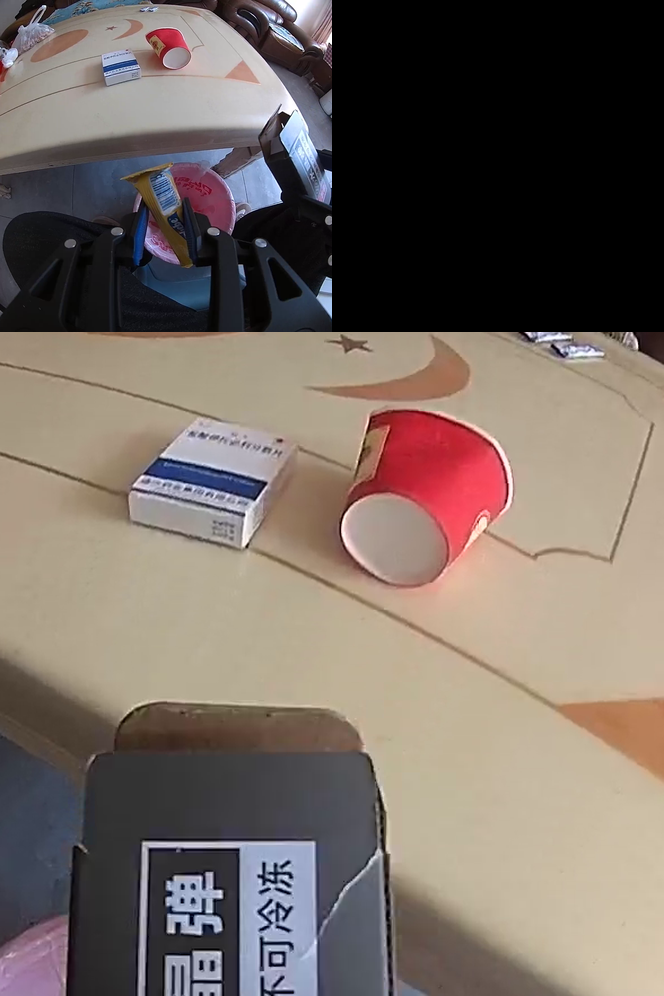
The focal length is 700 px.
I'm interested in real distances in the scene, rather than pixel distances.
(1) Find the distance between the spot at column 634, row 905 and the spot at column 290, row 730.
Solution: About 198 mm.
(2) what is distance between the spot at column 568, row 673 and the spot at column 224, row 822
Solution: Just about 254 mm.
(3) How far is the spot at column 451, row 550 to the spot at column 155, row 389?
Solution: Looks like 254 mm.
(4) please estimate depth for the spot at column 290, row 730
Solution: Estimated at 122 mm.
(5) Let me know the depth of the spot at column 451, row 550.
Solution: Around 310 mm.
